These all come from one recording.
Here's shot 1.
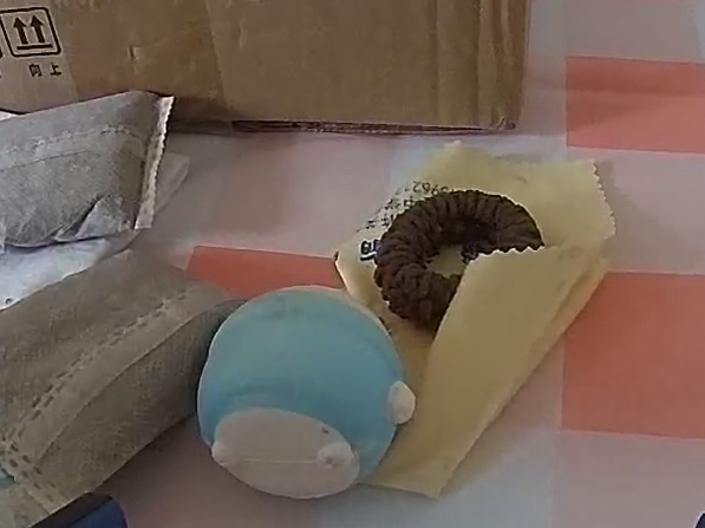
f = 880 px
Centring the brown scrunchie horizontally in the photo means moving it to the left.
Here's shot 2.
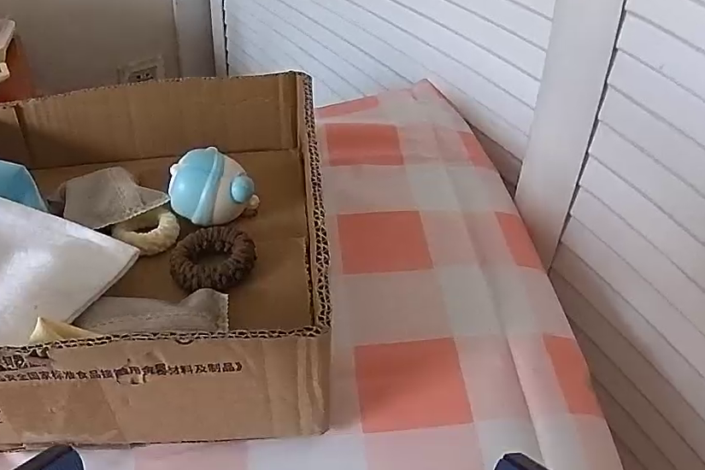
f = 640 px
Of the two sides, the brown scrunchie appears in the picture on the left.
